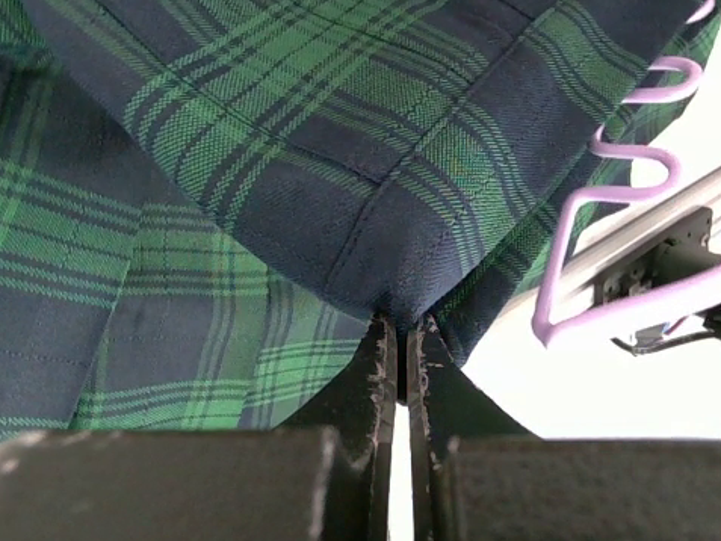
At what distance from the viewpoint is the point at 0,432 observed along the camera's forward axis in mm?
239

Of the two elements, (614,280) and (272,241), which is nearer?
(272,241)

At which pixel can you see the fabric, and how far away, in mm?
[301, 112], 168 mm

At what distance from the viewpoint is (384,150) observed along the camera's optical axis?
0.534 feet

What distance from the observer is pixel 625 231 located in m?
0.533

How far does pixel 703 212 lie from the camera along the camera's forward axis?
0.589 m

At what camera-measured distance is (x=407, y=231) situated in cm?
14.8

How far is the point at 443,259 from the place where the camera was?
0.146 metres

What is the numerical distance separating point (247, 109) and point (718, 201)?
625 mm

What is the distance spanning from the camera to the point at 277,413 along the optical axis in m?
0.314

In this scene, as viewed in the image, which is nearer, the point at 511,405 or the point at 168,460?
the point at 168,460

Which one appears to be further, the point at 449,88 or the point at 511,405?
the point at 511,405

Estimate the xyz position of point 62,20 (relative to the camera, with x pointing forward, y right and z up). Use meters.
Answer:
(0.173, -0.085, 0.072)

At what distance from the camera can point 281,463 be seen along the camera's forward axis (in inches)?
1.36

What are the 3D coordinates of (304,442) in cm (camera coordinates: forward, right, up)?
(3.7, -0.3, -1.0)

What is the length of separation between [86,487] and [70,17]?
17.6 centimetres

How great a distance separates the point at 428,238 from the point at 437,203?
0.011 m
